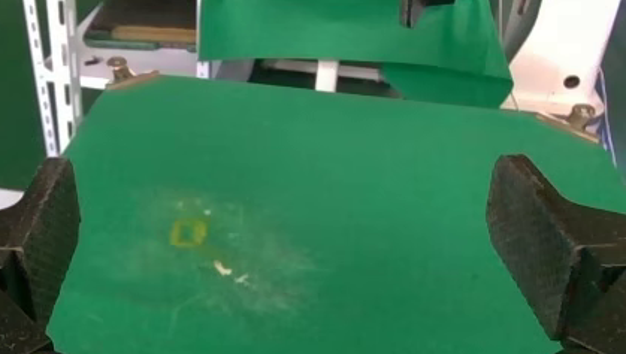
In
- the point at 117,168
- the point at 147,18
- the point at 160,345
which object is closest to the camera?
the point at 160,345

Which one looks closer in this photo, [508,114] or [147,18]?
[508,114]

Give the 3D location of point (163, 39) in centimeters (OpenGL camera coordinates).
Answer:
(-37.0, 33.9, -155.7)

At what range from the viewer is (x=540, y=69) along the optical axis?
1842 millimetres

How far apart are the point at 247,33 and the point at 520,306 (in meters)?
0.863

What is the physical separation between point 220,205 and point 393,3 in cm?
79.0

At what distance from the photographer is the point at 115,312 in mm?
488

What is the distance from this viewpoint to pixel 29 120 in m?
1.942

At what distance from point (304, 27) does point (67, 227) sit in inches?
45.93

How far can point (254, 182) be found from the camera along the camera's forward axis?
63.4cm

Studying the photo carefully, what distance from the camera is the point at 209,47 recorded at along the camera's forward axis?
1.269 m

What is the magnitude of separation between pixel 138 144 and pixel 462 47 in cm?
80.7

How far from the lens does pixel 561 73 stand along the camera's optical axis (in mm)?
1840

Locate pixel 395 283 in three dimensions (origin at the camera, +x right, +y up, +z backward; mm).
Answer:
(65, -87, -555)

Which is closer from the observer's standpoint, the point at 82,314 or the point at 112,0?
the point at 82,314

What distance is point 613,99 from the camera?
2590 millimetres

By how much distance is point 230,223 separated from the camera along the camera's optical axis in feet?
1.914

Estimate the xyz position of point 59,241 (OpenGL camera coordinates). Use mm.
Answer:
(-55, -14, -135)

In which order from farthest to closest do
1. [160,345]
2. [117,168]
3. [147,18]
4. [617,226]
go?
[147,18], [117,168], [160,345], [617,226]

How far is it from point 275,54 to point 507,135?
629 millimetres

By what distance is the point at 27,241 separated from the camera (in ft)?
0.387

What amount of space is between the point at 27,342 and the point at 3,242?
33 mm

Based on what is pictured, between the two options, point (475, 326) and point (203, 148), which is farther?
point (203, 148)
